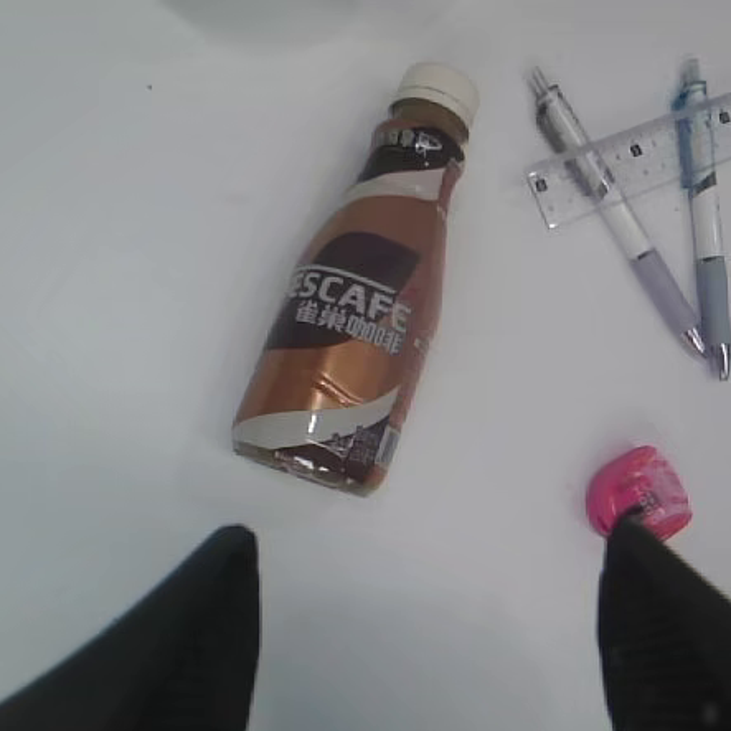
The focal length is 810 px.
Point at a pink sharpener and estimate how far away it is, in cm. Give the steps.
Position in the image: (641, 479)
Endpoints: (591, 523), (678, 480)
Apparent size = √((678 - 591)² + (523 - 480)²) = 97 px
True size ≈ 4.1 cm
Distance from the camera = focal length × true size / apparent size = 810 × 4.1 / 97 = 34.2 cm
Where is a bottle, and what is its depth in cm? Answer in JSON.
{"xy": [322, 413], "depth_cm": 26.9}
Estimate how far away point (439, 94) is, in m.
0.309
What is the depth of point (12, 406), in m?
0.297
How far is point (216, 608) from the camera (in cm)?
9.7
